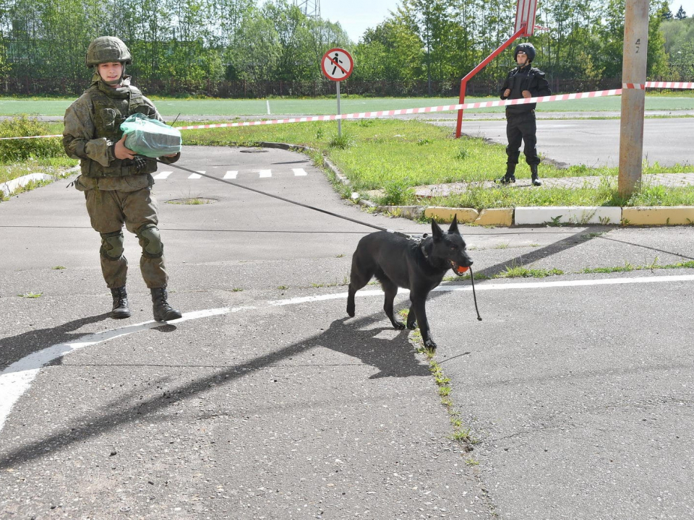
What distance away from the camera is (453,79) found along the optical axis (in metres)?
57.0

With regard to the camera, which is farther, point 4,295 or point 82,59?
point 82,59

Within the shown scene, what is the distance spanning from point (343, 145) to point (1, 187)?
7.69 meters

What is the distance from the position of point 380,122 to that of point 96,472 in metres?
23.0

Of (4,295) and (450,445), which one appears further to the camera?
(4,295)

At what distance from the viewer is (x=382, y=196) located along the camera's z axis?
9.28 metres

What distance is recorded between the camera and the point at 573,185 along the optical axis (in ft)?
32.0

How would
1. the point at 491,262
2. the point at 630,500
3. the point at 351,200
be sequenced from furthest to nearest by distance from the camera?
the point at 351,200 → the point at 491,262 → the point at 630,500

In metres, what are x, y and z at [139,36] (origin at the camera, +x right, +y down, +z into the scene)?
(-18.79, -20.24, 62.27)

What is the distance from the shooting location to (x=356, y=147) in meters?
16.0

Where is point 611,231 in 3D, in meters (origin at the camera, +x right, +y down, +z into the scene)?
(2.95, -0.32, 7.61)

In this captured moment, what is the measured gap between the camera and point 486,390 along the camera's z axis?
3655 millimetres

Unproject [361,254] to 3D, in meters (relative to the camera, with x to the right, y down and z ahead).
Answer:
(0.10, -0.04, 4.70)

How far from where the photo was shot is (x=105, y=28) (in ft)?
201

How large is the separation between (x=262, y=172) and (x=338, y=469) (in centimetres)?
1114

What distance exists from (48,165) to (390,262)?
11.7 meters

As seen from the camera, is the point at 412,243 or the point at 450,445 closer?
the point at 450,445

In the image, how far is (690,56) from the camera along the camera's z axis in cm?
7676

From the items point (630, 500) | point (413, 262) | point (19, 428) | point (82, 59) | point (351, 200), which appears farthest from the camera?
point (82, 59)

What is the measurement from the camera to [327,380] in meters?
3.85

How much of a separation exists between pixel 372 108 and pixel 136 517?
32381mm

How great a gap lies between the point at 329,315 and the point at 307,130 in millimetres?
17802

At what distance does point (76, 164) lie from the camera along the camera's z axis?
14.5 metres
